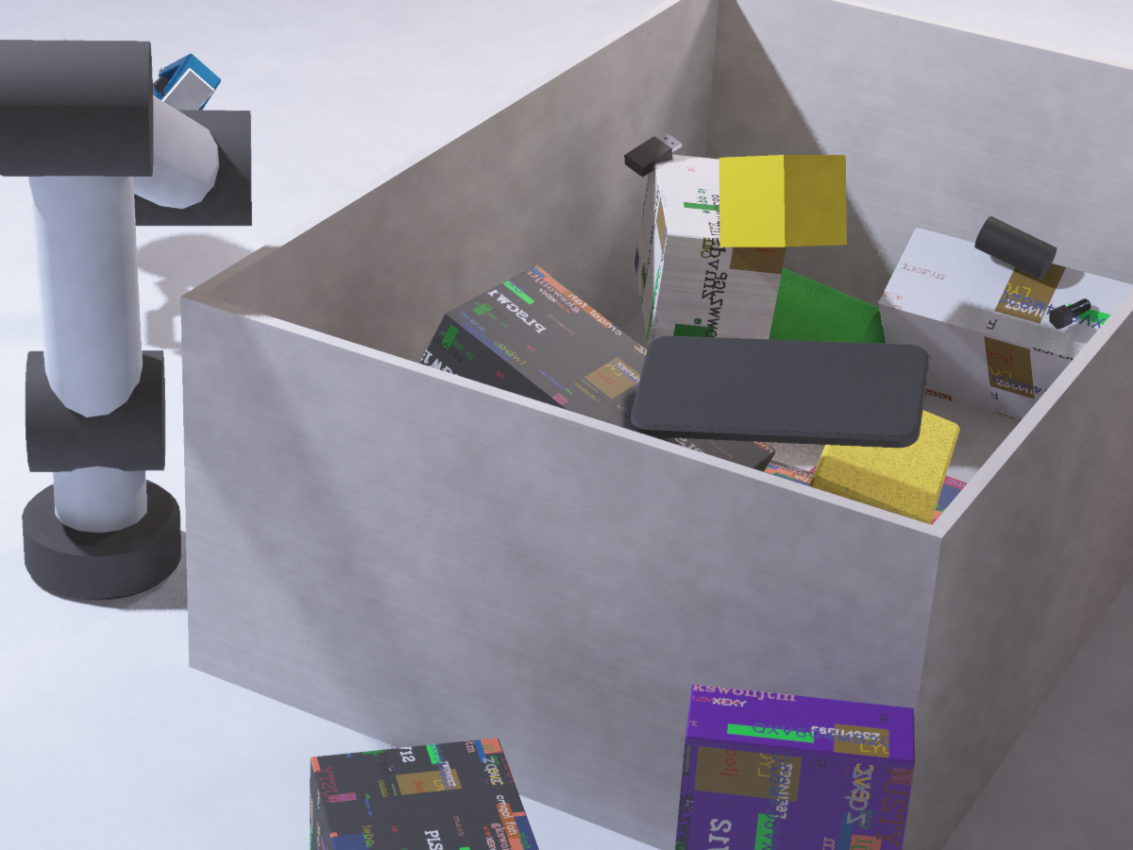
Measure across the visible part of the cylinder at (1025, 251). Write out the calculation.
Physical span ≈ 4.8 cm
Edge pixels: (980, 230), (1050, 264)
Span in the image = √((1050 − 980)² + (264 − 230)²) = 78 px
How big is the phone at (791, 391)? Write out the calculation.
Physical span ≈ 14.7 cm
Edge pixels: (638, 386), (924, 396)
Span in the image = √((924 − 638)² + (396 − 386)²) = 286 px
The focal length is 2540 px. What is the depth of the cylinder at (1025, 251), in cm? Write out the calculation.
Distance = focal length × physical span ÷ span in the image = 2540 × 4.8 ÷ 78 = 156.3 cm
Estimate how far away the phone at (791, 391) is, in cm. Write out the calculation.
Distance = focal length × physical span ÷ span in the image = 2540 × 14.7 ÷ 286 = 130.6 cm
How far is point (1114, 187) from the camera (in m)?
1.627
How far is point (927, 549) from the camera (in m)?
1.093
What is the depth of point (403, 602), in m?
1.258
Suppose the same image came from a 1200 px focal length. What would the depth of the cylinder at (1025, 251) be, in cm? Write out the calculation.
Distance = focal length × physical span ÷ span in the image = 1200 × 4.8 ÷ 78 = 73.8 cm
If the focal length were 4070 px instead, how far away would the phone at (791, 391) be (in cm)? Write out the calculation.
Distance = focal length × physical span ÷ span in the image = 4070 × 14.7 ÷ 286 = 209.2 cm
